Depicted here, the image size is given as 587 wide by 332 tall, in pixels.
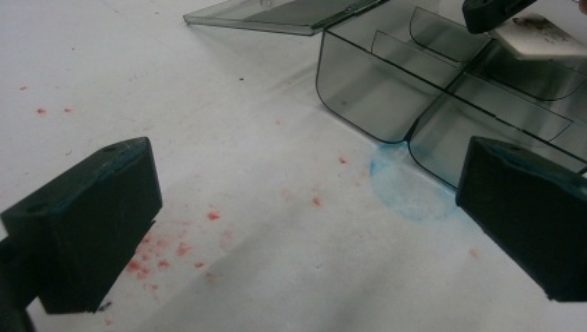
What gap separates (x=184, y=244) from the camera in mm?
119

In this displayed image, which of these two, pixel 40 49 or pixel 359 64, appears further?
pixel 40 49

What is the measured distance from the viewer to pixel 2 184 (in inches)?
4.99

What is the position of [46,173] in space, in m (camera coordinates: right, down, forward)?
(-0.110, 0.003, 0.132)

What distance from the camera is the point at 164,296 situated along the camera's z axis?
0.107 m

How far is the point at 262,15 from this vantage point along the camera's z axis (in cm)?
24.4

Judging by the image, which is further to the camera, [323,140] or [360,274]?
[323,140]

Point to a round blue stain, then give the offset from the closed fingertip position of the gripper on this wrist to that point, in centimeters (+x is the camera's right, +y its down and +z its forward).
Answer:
[402,187], offset (4.9, 1.5, 4.1)

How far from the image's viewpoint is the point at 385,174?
0.499ft

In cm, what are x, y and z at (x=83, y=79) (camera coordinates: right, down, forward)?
(-12.3, -5.1, 17.4)

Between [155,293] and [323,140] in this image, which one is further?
[323,140]

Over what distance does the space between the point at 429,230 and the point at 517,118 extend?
0.118m

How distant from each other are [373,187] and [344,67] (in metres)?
0.062

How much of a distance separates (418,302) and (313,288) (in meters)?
0.041

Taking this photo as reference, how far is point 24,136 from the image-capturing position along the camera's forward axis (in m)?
0.144

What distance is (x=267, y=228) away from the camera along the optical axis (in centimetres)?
12.7

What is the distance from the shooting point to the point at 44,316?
0.079 meters

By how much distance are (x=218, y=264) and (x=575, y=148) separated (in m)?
0.215
